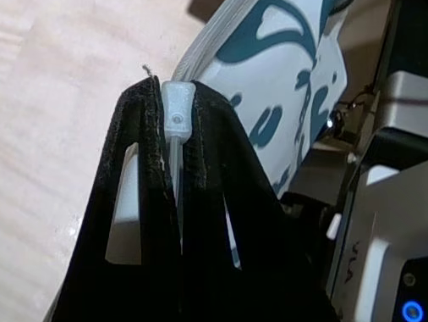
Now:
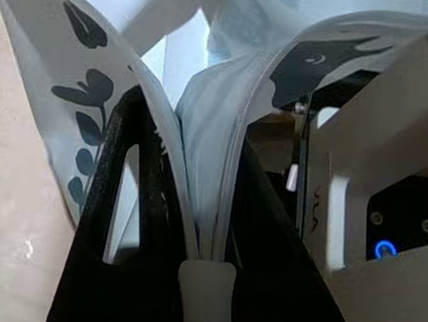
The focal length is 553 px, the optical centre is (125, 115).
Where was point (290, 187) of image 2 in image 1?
[330, 235]
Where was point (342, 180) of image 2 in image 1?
[383, 243]
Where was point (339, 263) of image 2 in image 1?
out of view
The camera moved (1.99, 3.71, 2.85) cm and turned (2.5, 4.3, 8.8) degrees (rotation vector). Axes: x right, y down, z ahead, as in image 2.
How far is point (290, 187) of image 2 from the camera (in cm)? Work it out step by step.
Match in image 1: (330, 235)
Lens distortion: small
With the camera's turn undone = (330, 235) rotated by (-2.5, -4.3, -8.8) degrees = (303, 228)
Shift in y = 228 - 187 = 41 px
Pixels from centre = 228 - 115 = 113 px
Depth = (focal length · move down - pixels from centre · move ahead) / shift = (553 · 3.71 - 113 · 2.85) / 41 = (2051.63 - 322.05) / 41 = 1729.58 / 41 = 42.2 cm
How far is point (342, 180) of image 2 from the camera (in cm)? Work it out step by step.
Match in image 1: (383, 243)
Lens distortion: small
With the camera's turn undone = (383, 243) rotated by (-2.5, -4.3, -8.8) degrees = (354, 227)
Shift in y = 227 - 180 = 47 px
Pixels from centre = 227 - 115 = 112 px
Depth = (focal length · move down - pixels from centre · move ahead) / shift = (553 · 3.71 - 112 · 2.85) / 47 = (2051.63 - 319.2) / 47 = 1732.43 / 47 = 36.9 cm
